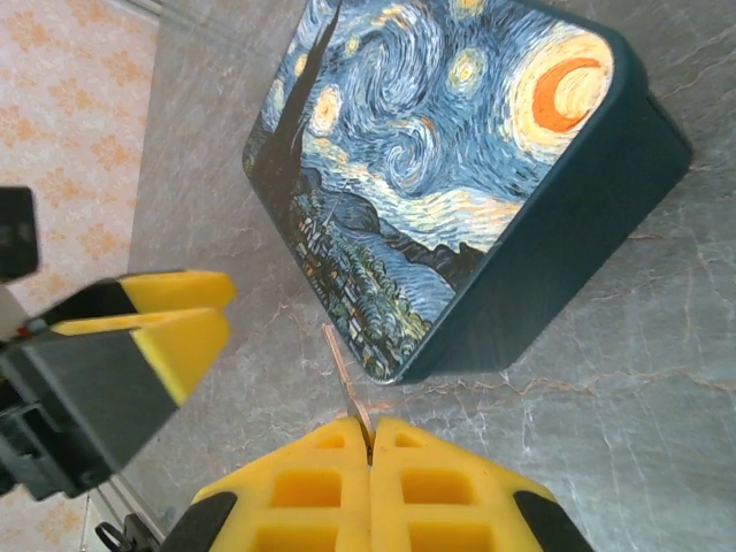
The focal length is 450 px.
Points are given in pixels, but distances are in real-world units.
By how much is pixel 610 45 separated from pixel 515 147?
0.108 feet

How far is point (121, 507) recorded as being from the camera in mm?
572

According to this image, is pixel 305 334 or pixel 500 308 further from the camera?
pixel 305 334

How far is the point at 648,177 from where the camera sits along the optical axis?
147 mm

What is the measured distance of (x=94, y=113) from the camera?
2.288 ft

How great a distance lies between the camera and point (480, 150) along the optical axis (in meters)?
0.137

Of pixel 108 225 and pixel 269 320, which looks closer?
pixel 269 320

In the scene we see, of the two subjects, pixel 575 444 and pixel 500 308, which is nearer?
pixel 500 308

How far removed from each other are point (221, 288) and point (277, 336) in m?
0.088

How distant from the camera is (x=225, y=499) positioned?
0.062 meters

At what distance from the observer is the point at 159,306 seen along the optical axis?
0.260 meters

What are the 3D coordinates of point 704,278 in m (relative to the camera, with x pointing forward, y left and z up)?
(0.154, -0.115, -0.002)

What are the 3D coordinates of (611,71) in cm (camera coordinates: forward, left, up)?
(11.1, -6.0, 5.0)

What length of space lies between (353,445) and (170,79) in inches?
26.98

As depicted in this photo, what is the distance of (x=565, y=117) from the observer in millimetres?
118

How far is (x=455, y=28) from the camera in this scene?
149 mm

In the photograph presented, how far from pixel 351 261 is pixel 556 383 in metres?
0.099

